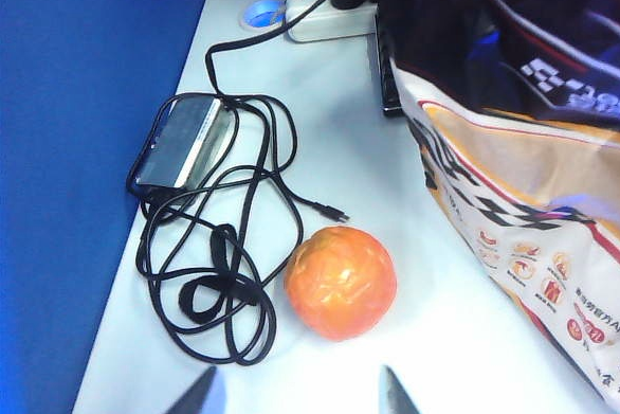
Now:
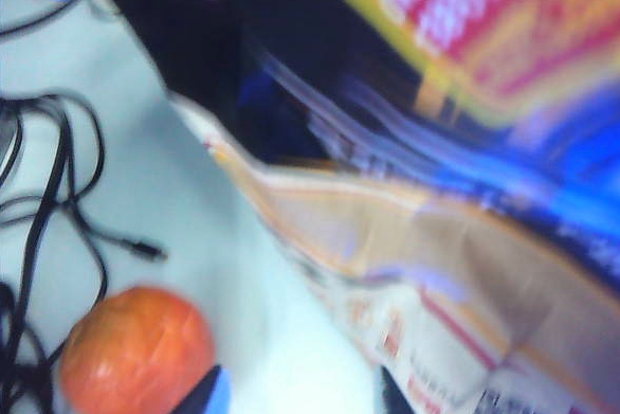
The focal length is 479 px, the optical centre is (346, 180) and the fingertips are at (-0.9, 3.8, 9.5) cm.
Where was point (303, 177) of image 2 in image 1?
[505, 121]
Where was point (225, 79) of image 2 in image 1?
[452, 49]
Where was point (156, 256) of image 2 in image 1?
[340, 216]
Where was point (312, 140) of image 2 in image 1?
[520, 89]
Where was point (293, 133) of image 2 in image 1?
[506, 85]
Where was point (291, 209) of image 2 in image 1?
[490, 147]
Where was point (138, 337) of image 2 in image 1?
[350, 254]
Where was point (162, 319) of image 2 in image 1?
[365, 245]
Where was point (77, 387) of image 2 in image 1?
[306, 285]
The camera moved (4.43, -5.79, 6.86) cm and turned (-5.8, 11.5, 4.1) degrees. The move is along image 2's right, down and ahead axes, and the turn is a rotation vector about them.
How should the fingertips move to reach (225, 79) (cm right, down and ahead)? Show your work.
Same point in image 1: (452, 49)
Lens distortion: small
With the camera's turn undone = (452, 49) rotated by (5.8, -11.5, -4.1) degrees = (345, -5)
Shift in x = 345 - 225 = 120 px
Pixels from centre = 345 - 346 = -1 px
Depth = (focal length * move right - pixels from centre * move ahead) / shift = (479 * 4.43 - (-1) * 6.86) / 120 = (2121.97 - (-6.86)) / 120 = 2128.83 / 120 = 17.7 cm
Right of the camera = (x - centre x) * depth / focal length = (225 - 346) * 17.7 / 479 = -4.5 cm
Down from the camera = (y - centre y) * depth / focal length = (79 - 180) * 17.7 / 479 = -3.7 cm
Offset = (right, down, depth) - fingertips = (-4.5, -3.7, 17.7) - (-0.9, 3.8, 9.5) = (-3.6, -7.5, 8.2) cm
Would closing now pinch that exact spot? no
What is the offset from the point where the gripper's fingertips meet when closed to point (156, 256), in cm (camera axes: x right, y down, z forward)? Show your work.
Same point in image 1: (340, 216)
Lens distortion: small
With the camera's turn undone = (340, 216) rotated by (5.8, -11.5, -4.1) degrees = (243, 171)
Shift in x = 243 - 156 = 87 px
Pixels from centre = 243 - 346 = -103 px
Depth = (focal length * move right - pixels from centre * move ahead) / shift = (479 * 4.43 - (-103) * 6.86) / 87 = (2121.97 - (-706.58)) / 87 = 2828.55 / 87 = 32.5 cm
Right of the camera = (x - centre x) * depth / focal length = (156 - 346) * 32.5 / 479 = -12.9 cm
Down from the camera = (y - centre y) * depth / focal length = (256 - 180) * 32.5 / 479 = 5.2 cm
Offset = (right, down, depth) - fingertips = (-12.9, 5.2, 32.5) - (-0.9, 3.8, 9.5) = (-12.0, 1.4, 23.0) cm
Would closing now pinch that exact spot? no
